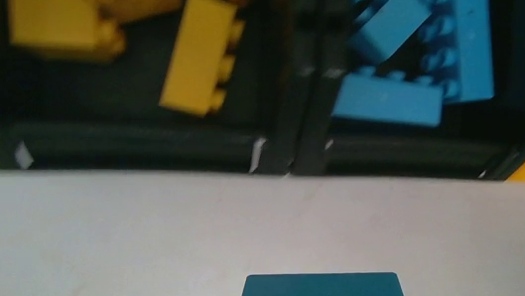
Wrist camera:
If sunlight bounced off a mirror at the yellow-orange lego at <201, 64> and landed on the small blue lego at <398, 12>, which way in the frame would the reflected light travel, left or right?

right

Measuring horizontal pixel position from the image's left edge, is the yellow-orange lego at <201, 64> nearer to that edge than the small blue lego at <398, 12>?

yes

